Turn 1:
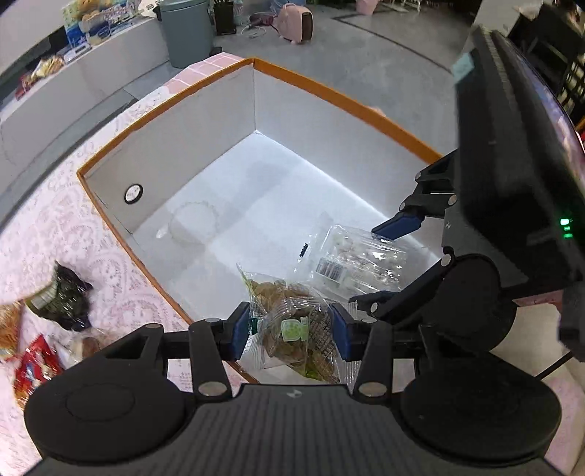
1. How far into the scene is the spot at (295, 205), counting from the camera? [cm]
In this image, the depth of the spot at (295, 205) is roughly 28.2 centimeters.
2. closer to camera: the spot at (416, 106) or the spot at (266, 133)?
Of the spot at (416, 106) and the spot at (266, 133), the one in front from the camera's view is the spot at (266, 133).
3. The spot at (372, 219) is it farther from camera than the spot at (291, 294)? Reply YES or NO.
YES
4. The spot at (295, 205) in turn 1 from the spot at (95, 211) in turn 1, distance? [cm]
As the crow flies, the spot at (295, 205) in turn 1 to the spot at (95, 211) in turn 1 is 24.2 centimeters.
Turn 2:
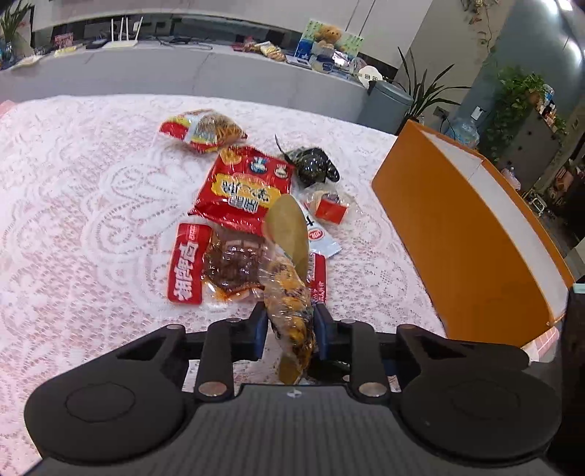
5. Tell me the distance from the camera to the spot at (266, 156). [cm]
Looking through the camera, the spot at (266, 156) is about 28.0 centimeters away.
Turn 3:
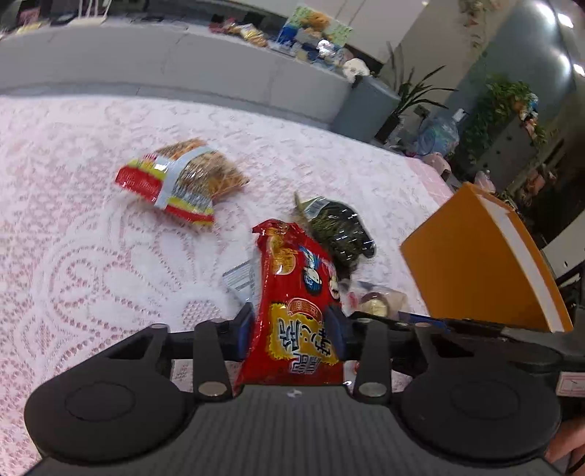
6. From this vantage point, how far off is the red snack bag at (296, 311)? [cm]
The red snack bag at (296, 311) sits 12.8 centimeters from the camera.
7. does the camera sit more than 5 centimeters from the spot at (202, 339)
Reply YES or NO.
YES
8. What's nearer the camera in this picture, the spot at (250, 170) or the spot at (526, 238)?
Measured from the camera, the closer of the spot at (250, 170) and the spot at (526, 238) is the spot at (250, 170).
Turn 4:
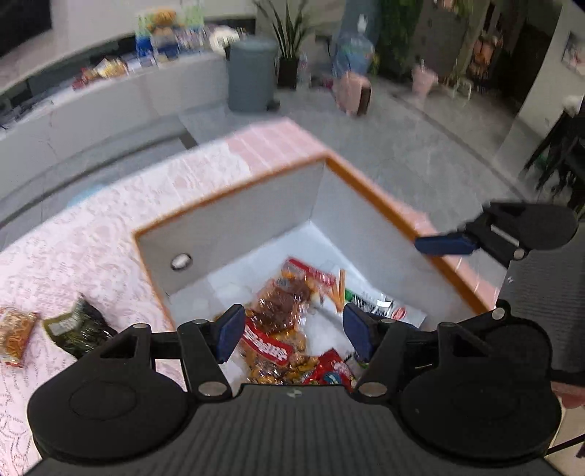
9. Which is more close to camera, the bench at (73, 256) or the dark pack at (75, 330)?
Between the bench at (73, 256) and the dark pack at (75, 330), the one that comes first in depth is the dark pack.
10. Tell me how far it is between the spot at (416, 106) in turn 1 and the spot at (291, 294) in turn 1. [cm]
The segment joining the spot at (416, 106) in turn 1 and the spot at (291, 294) in turn 1 has a length of 127.6 centimeters.
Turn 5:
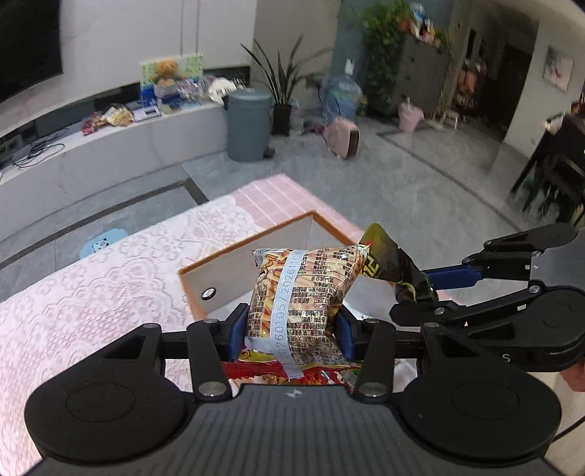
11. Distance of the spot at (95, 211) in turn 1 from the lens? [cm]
The depth of the spot at (95, 211) in turn 1 is 26.6 centimeters.
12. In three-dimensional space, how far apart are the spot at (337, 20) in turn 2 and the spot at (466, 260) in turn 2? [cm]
The direct distance between the spot at (337, 20) in turn 2 and the spot at (466, 260) in turn 2 works out to 169.6 centimeters.
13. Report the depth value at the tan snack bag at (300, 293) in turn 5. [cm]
The depth of the tan snack bag at (300, 293) in turn 5 is 12.3 centimeters.
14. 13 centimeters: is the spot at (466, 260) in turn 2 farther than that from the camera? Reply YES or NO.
YES
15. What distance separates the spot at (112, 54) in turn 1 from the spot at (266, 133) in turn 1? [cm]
The segment joining the spot at (112, 54) in turn 1 and the spot at (266, 133) in turn 1 has a length of 122.2 centimeters.
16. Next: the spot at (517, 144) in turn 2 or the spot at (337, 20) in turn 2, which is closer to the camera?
Of the spot at (517, 144) in turn 2 and the spot at (337, 20) in turn 2, the camera is closer to the spot at (337, 20) in turn 2.
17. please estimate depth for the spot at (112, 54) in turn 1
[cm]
The camera is separated from the spot at (112, 54) in turn 1 by 82.6 centimeters.
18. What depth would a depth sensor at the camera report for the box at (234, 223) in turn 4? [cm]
The box at (234, 223) in turn 4 sits 26.3 centimeters from the camera.
